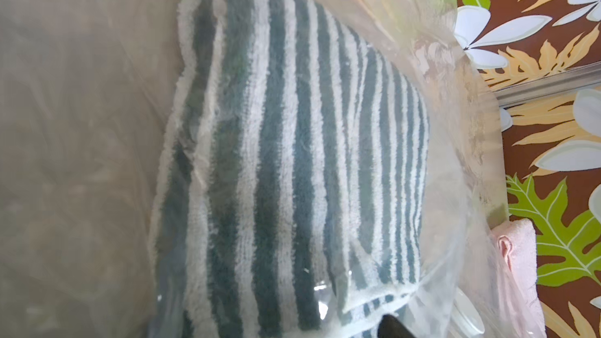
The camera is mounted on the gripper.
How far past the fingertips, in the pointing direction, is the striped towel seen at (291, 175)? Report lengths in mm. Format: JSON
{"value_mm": 31}
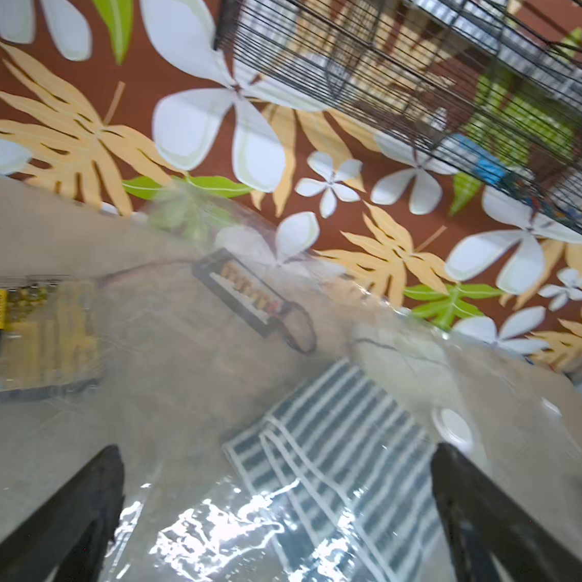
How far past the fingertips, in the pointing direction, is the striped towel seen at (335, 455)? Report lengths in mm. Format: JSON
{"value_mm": 164}
